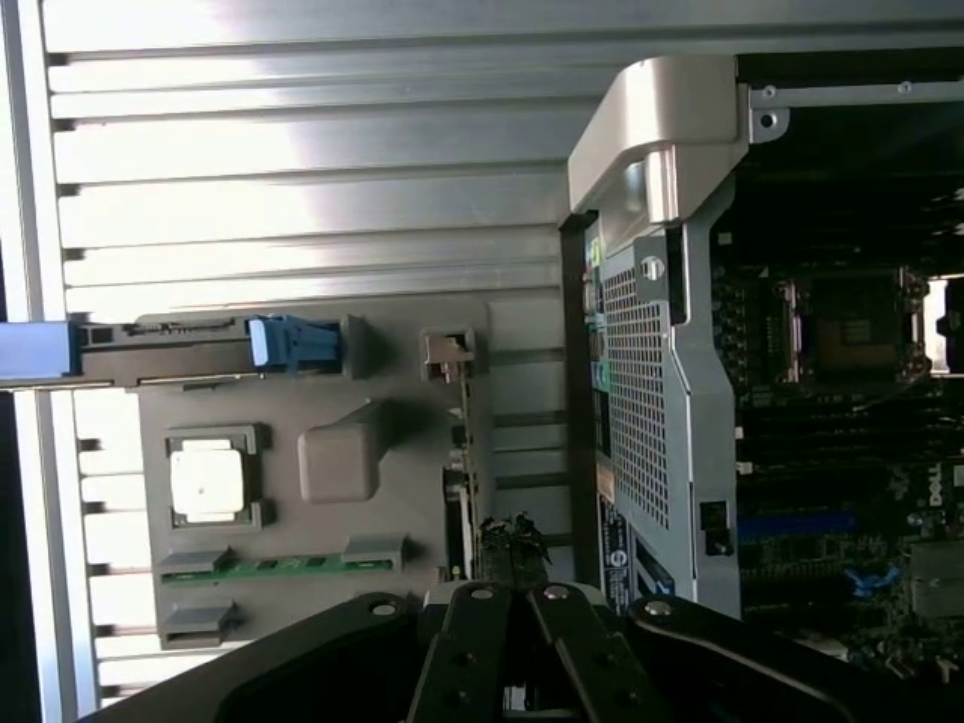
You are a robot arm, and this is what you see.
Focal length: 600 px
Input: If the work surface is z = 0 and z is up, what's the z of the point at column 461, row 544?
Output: Its height is 80 millimetres.
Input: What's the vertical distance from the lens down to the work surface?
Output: It's 374 millimetres up.
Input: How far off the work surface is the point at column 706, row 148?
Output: Its height is 165 millimetres.
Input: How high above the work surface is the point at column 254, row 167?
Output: It's 0 millimetres up.
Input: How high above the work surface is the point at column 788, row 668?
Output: Its height is 292 millimetres.
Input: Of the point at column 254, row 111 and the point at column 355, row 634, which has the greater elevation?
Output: The point at column 355, row 634 is higher.
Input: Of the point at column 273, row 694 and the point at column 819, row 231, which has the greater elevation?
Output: It's the point at column 273, row 694.
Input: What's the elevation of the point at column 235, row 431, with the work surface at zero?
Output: It's 19 millimetres up.
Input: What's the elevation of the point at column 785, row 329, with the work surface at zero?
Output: Its height is 15 millimetres.
